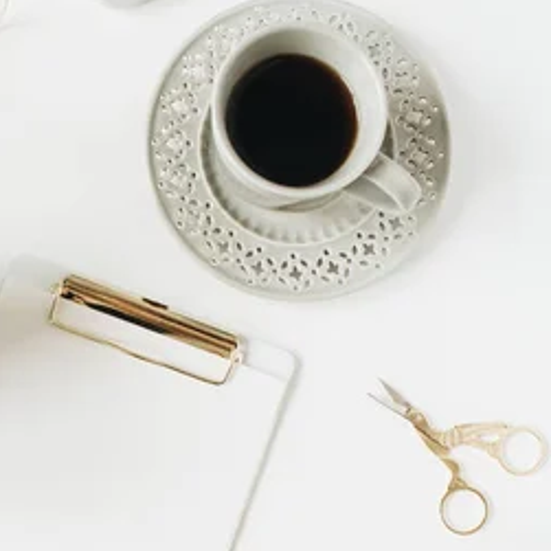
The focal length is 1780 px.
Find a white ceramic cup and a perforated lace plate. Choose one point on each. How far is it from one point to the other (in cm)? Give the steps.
White ceramic cup: pixel (369, 124), depth ≈ 83.0 cm
Perforated lace plate: pixel (295, 233), depth ≈ 88.1 cm
Offset in the image plane ≈ 5.5 cm
Depth offset = 88.1 - 83.0 = 5.1 cm
Distance = √(offset in the image plane² + depth offset²) = √(5.5² + 5.1²) = 7.5 cm
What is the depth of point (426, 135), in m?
0.886
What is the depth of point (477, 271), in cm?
89.2
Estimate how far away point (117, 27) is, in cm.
89.8
